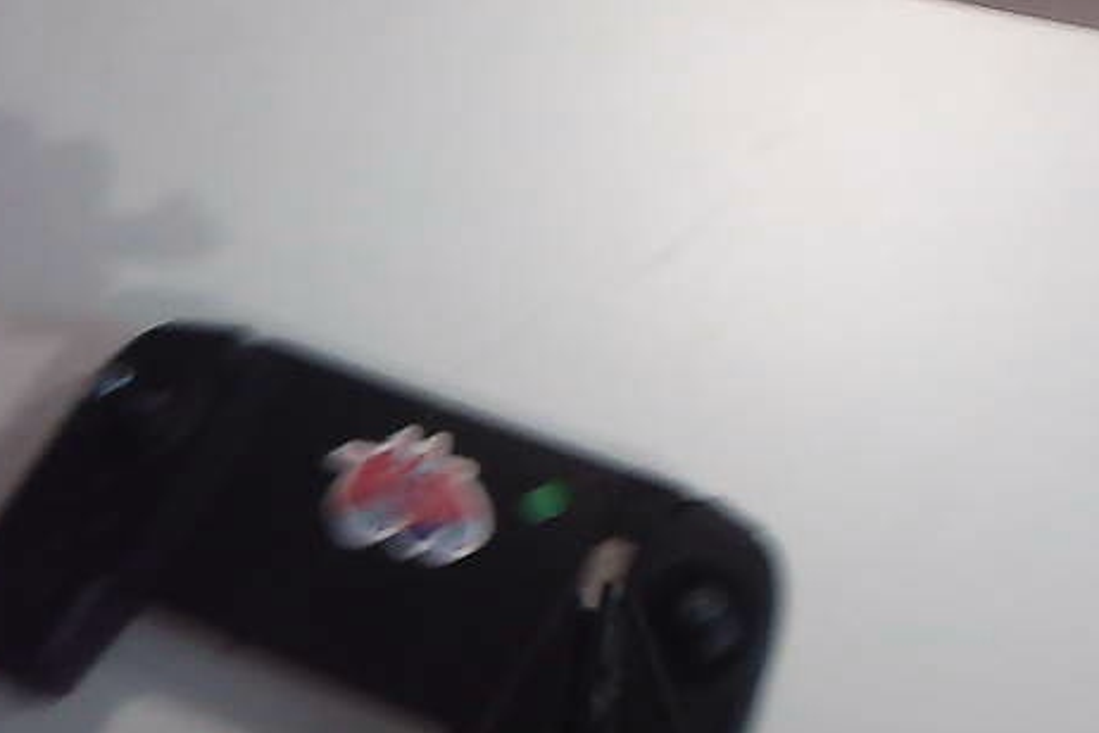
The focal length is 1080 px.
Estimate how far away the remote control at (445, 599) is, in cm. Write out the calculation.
Physical size ≈ 20.6 cm
Edge pixels: (27, 478), (753, 689)
Size in pixels = √((753 − 27)² + (689 − 478)²) = 756 px
Depth = focal length × physical size ÷ size in pixels = 1080 × 20.6 ÷ 756 = 29.4 cm
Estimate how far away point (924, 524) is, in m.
0.326
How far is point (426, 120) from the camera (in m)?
0.385
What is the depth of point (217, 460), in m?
0.307
